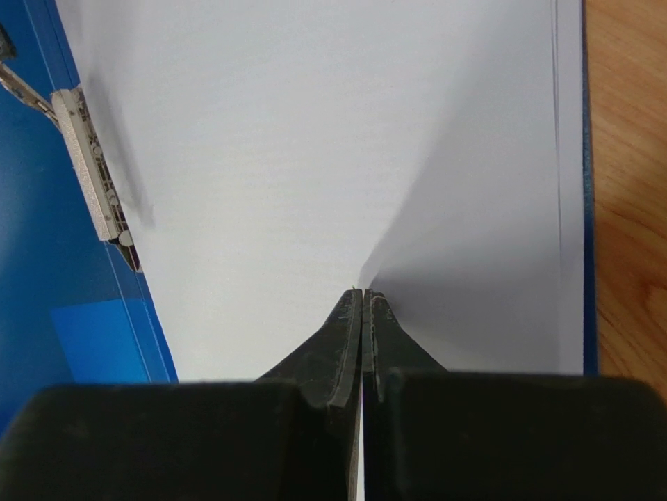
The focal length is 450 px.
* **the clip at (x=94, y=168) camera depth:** 24cm
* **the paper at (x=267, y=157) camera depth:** 17cm
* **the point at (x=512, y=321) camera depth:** 12cm
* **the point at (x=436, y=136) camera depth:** 12cm
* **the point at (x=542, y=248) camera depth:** 11cm
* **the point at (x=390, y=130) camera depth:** 13cm
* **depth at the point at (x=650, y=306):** 10cm
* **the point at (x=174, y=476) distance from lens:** 3cm
